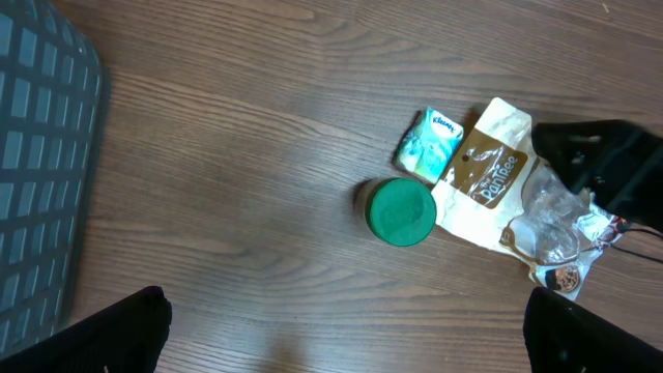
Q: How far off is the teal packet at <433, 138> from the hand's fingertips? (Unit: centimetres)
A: 31.4 centimetres
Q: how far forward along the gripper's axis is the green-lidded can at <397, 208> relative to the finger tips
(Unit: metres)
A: 0.204 metres
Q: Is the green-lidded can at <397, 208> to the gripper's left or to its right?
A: Right
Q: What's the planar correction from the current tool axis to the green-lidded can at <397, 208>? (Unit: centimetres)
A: 6.1 centimetres right; 8.4 centimetres down
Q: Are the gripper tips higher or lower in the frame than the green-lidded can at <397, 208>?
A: Lower
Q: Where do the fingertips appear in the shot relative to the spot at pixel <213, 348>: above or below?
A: Above
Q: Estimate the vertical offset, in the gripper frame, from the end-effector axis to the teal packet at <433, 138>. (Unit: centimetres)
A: 4.4 centimetres down
